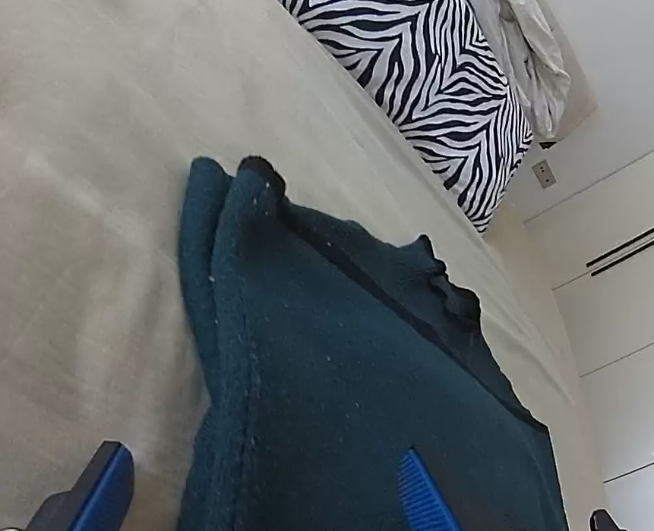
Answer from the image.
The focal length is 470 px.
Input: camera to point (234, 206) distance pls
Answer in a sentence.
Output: Looking through the camera, point (234, 206) is about 19.7 cm away.
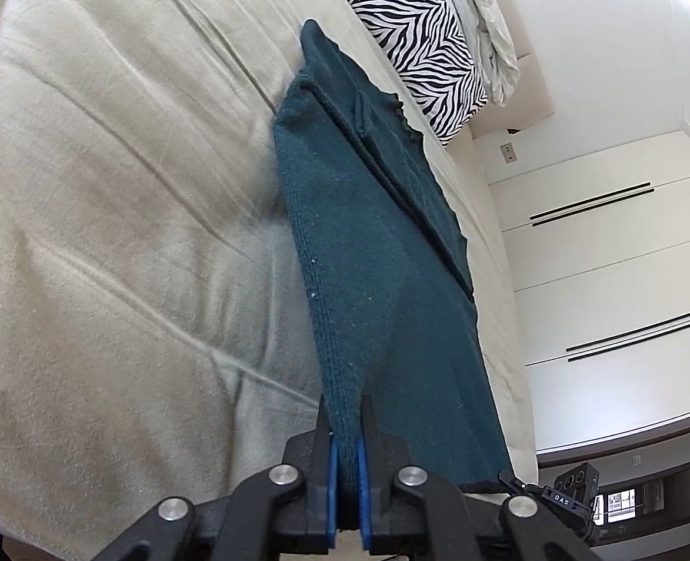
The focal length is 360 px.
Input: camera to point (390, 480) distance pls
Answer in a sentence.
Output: Looking through the camera, point (390, 480) is about 7.5 cm away.
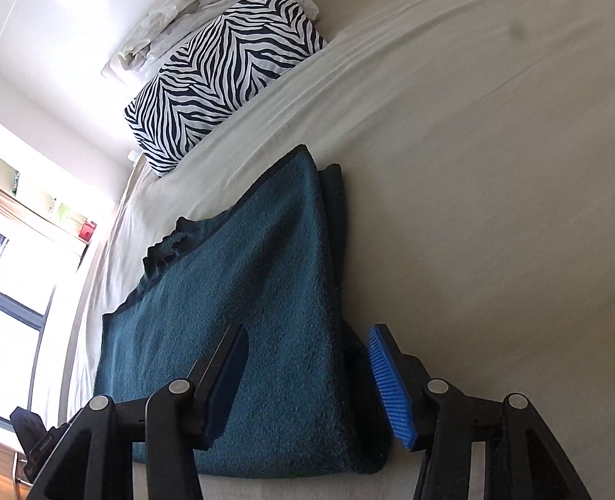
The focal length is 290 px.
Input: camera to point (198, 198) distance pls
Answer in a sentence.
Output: Looking through the camera, point (198, 198) is about 44.2 cm away.
